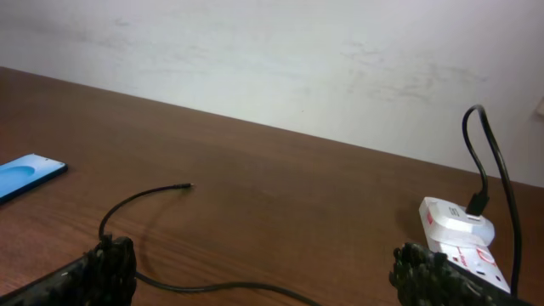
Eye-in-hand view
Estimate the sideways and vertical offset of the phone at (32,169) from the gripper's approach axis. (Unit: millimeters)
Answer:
It's 336 millimeters left and 111 millimeters down in the gripper's frame.
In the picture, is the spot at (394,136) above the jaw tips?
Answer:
Yes.
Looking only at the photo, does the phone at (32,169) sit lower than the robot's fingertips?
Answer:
No.
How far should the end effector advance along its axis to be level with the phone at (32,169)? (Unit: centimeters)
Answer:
Close to 26.6 centimeters.
